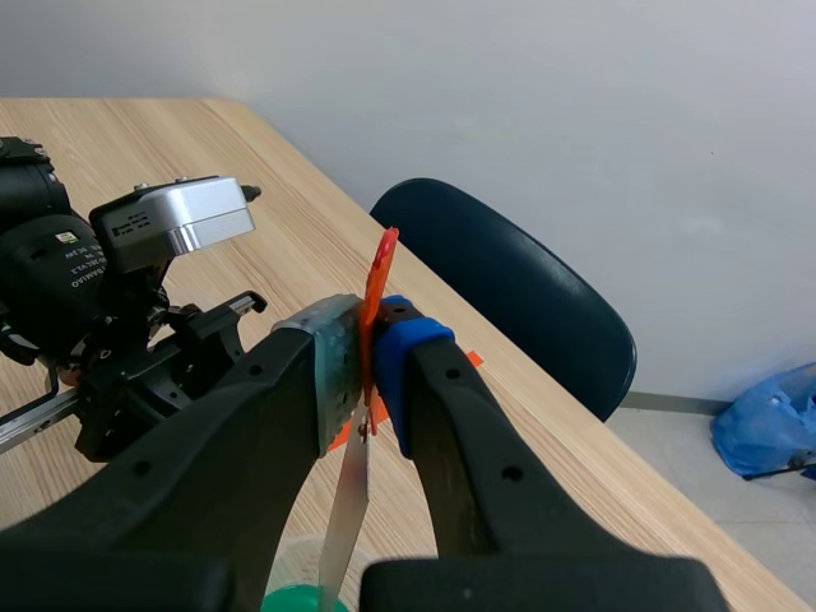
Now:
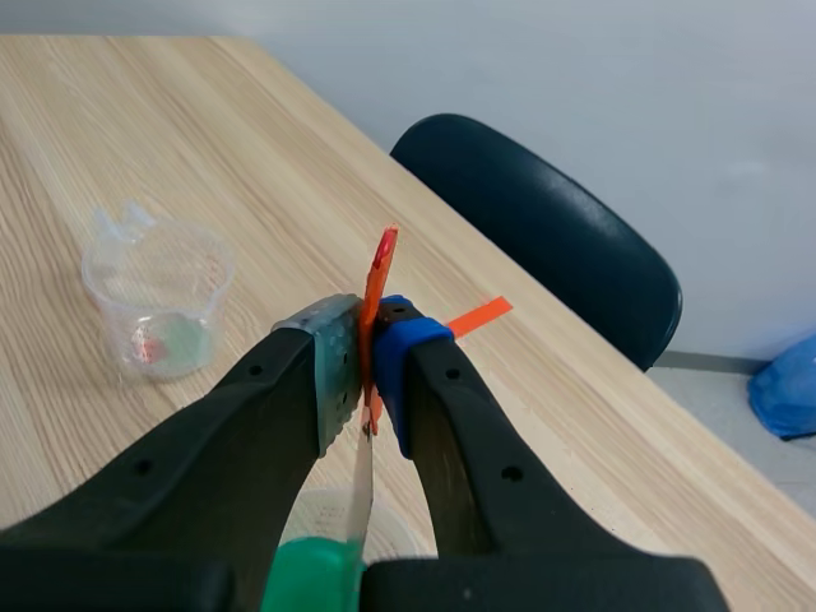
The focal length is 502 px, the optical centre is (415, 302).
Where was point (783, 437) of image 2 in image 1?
[745, 477]
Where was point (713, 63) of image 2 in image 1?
[665, 132]
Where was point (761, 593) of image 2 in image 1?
out of view
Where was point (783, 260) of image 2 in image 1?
[737, 308]
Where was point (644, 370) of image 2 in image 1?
[603, 420]
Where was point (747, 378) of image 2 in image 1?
[711, 418]
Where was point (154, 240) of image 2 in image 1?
hidden
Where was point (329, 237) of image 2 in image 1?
[314, 296]
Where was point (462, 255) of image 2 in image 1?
[436, 312]
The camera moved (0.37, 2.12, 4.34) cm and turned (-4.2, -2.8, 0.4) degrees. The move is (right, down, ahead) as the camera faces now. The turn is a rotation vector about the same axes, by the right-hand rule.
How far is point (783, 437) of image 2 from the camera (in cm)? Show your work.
In image 1: (745, 477)
Lens distortion: small
Corrected for the turn = (745, 477) rotated by (4.2, 2.8, -0.4) degrees = (774, 439)
Disparity in x = 774 - 783 = -9 px, too small to triangulate
Depth by eye ≈ 166.4 cm
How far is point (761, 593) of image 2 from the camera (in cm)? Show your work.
In image 1: out of view, so can't triangulate
Depth by eye ≈ 38.6 cm
